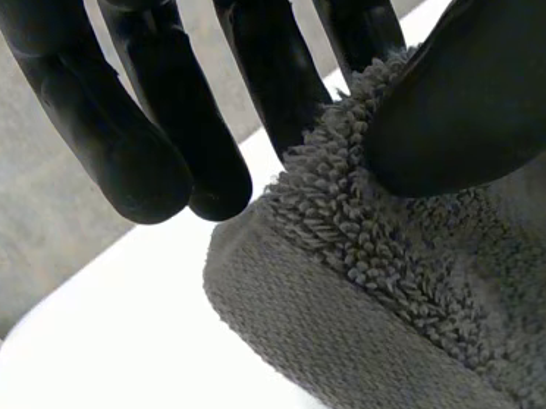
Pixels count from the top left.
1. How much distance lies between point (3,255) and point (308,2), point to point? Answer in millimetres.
475 mm
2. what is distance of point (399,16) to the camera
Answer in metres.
0.747 m
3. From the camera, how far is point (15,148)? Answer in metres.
0.670 m
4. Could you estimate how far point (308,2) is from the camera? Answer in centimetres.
71.1 cm
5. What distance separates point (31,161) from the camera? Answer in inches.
26.7 in
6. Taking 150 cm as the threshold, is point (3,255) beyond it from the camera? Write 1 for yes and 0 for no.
0
